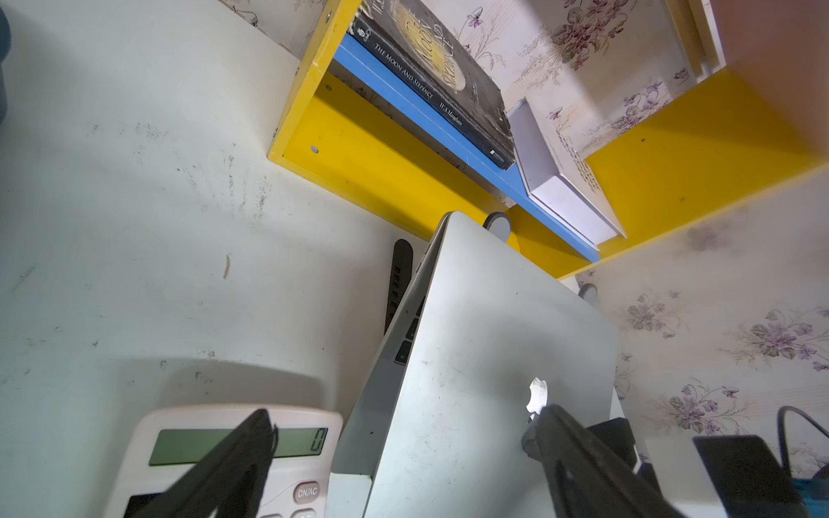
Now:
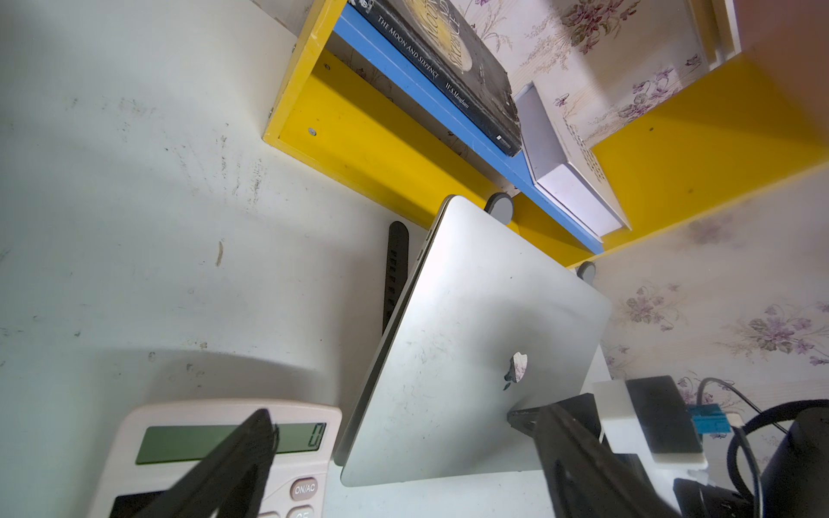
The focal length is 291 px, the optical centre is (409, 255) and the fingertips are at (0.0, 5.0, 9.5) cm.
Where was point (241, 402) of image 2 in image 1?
[245, 407]
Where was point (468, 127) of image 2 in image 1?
[463, 143]
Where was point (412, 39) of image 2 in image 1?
[407, 64]
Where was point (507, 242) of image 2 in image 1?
[508, 259]
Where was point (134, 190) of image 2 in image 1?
[148, 208]
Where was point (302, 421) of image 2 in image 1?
[304, 426]
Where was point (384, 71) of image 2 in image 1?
[382, 94]
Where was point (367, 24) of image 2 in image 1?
[365, 51]
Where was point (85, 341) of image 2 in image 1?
[101, 350]
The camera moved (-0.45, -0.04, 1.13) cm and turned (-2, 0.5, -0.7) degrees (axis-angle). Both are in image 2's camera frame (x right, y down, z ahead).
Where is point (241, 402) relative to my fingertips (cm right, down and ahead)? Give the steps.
Match in image 1: (245, 407)
Lens distortion: small
Without the rotation = (245, 407) rotated by (2, -0.5, 0.7) degrees = (243, 393)
Shift in y = 393 - 402 = -9 px, too small to triangulate
Depth ~ 17.4 cm
Right of the camera ~ -10.1 cm
Down from the camera ~ 8.3 cm
Offset = (right, down, depth) - fingertips = (-10.1, 8.3, 17.4) - (0.0, 5.0, 9.5) = (-10.1, 3.3, 7.9) cm
Between the fingers? no
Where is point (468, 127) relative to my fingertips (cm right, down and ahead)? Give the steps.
Match in image 1: (463, 143)
Lens distortion: small
Without the rotation = (463, 143) rotated by (2, -0.5, 0.7) degrees = (463, 132)
Shift in x = 463 - 468 = -5 px, too small to triangulate
Depth ~ 29.2 cm
Right of the camera ~ 6.0 cm
Down from the camera ~ -12.0 cm
Offset = (right, down, depth) - fingertips = (6.0, -12.0, 29.2) - (0.0, 5.0, 9.5) = (6.0, -17.0, 19.7) cm
Between the fingers? no
